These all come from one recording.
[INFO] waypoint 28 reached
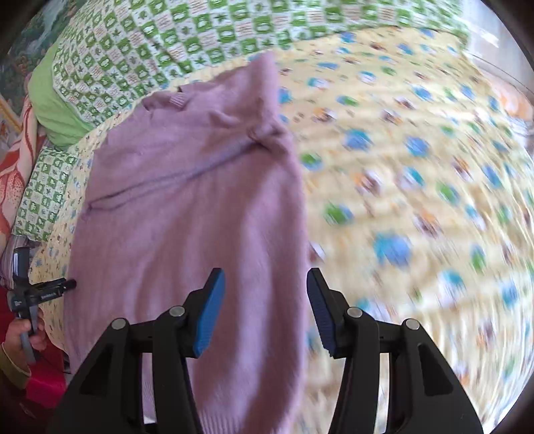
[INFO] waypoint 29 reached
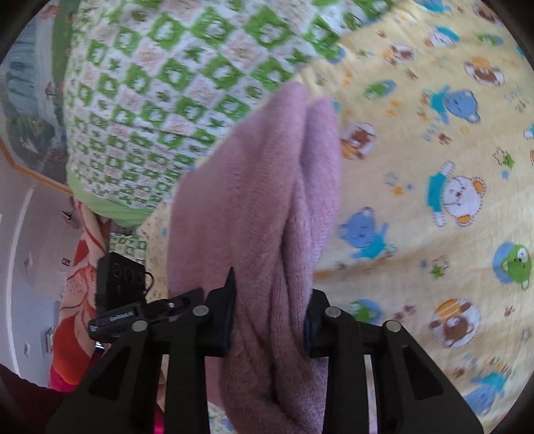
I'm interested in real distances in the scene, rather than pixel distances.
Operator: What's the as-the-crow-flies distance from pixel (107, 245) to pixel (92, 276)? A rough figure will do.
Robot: 0.15 m or so.
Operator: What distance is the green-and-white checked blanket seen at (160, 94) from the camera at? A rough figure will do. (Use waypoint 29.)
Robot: Close to 0.22 m.
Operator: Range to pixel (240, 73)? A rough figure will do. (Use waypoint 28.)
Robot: The camera is 0.28 m from pixel (240, 73).
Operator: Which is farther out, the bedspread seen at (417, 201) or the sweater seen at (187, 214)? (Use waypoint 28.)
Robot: That would be the sweater.
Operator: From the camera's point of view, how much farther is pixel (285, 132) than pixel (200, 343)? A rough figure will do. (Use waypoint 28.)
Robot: About 0.16 m.
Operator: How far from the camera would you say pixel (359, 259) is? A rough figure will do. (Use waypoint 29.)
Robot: Looks like 0.11 m.
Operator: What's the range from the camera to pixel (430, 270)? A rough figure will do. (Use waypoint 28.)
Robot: 0.14 m or so.
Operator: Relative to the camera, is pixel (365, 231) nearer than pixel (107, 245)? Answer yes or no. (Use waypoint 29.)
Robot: Yes
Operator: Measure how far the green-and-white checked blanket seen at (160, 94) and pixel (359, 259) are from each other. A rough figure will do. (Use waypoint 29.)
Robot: Estimated: 0.31 m.
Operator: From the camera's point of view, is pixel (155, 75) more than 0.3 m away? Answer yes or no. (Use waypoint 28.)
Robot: Yes
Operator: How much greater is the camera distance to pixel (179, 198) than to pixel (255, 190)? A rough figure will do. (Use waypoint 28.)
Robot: 0.05 m behind.
